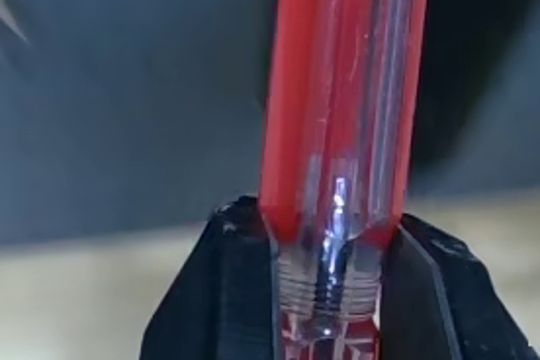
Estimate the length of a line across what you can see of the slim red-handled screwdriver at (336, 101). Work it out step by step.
Actual size ≈ 2.3 cm
Opposite edges: (269, 94), (413, 109)
Size in the image = √((413 - 269)² + (109 - 94)²) = 145 px
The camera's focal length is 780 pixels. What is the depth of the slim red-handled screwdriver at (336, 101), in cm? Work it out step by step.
Depth = focal length · actual size / size in the image = 780 · 2.3 / 145 = 12.4 cm
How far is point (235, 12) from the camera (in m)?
0.279
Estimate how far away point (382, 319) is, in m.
0.121
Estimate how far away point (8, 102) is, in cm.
28.1
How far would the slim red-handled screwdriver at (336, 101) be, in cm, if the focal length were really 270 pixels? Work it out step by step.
Depth = focal length · actual size / size in the image = 270 · 2.3 / 145 = 4.3 cm
